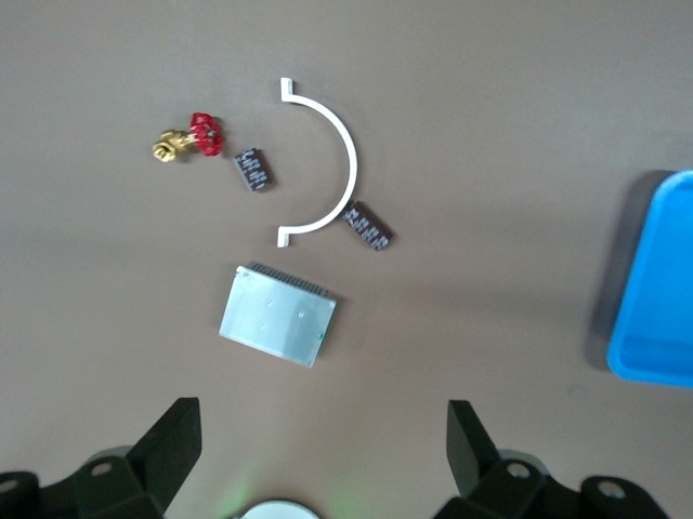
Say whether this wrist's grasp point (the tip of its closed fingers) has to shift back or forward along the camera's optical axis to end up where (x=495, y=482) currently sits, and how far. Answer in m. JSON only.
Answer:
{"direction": "back", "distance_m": 0.064}

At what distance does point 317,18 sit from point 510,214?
12.71 inches

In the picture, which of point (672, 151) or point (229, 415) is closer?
point (672, 151)

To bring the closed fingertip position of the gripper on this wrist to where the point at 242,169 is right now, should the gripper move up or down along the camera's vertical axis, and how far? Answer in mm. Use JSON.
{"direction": "up", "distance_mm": 175}

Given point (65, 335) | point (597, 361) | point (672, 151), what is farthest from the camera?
point (65, 335)

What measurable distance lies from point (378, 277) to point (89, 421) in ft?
1.65

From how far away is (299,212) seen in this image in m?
0.53

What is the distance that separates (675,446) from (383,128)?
59.7 cm

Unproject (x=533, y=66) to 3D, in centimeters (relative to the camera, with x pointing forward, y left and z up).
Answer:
(47.0, -20.7, 22.4)

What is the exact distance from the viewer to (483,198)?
20.21 inches

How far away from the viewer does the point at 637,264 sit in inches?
19.18

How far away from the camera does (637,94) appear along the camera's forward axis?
0.47 m

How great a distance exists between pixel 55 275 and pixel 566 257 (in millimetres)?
686

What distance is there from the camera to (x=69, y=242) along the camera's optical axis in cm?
56.6

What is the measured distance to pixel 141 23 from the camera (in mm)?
486

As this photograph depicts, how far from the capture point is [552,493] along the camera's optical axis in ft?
0.33

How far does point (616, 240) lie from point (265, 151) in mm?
447

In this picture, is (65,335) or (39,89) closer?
(39,89)

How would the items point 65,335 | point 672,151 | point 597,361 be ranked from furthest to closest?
point 65,335, point 597,361, point 672,151

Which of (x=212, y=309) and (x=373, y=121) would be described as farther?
(x=212, y=309)

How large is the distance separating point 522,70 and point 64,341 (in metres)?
0.71

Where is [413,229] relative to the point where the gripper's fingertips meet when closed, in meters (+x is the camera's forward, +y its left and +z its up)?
(0.366, -0.090, 0.106)

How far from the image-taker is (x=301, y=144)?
1.677 ft

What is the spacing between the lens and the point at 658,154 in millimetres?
485

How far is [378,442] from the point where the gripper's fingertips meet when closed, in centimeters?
49.9

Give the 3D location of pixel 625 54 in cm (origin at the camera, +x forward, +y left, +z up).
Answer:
(46.1, -30.5, 23.2)

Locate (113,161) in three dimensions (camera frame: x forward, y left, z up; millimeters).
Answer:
(533, 303, 131)
